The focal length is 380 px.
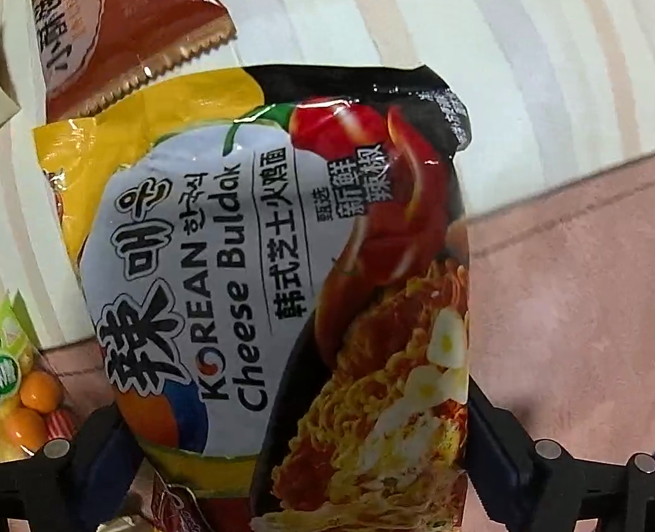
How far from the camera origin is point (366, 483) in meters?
0.073

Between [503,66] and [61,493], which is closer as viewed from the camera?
[61,493]

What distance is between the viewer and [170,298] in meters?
0.069

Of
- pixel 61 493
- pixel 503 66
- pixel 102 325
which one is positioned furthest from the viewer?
pixel 503 66

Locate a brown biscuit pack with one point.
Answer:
(118, 0)

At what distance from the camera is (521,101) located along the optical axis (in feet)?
0.310

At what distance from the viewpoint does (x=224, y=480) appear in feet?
0.238

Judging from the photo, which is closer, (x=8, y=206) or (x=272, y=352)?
(x=272, y=352)

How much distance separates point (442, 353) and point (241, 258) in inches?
1.68

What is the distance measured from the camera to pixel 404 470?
0.073 meters

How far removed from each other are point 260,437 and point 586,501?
0.071 meters

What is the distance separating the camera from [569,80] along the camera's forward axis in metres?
0.093

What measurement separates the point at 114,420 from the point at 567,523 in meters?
0.100

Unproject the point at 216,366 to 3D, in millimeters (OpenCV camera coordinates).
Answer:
(-21, 20, 70)

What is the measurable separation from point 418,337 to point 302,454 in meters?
0.034

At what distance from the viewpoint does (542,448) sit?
6.9 cm

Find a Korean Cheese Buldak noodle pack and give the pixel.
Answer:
[280,304]

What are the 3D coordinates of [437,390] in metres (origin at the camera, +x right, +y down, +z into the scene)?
(0.022, 0.025, 0.072)

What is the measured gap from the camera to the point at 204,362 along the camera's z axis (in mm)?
70
